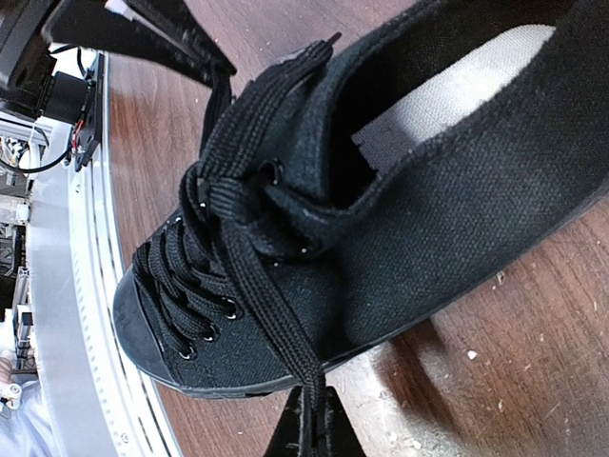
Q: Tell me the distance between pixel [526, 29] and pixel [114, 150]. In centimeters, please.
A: I get 32.9 centimeters.
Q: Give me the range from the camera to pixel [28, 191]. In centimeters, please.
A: 60.2 centimeters, roughly.
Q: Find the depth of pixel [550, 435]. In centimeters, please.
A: 7.3 centimeters or so.
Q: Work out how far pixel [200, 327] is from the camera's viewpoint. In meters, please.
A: Pixel [200, 327] sits about 0.111 meters away.
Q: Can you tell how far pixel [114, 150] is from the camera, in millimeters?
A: It's roughly 274 millimeters from the lens.
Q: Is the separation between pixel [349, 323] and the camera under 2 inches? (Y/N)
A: N.
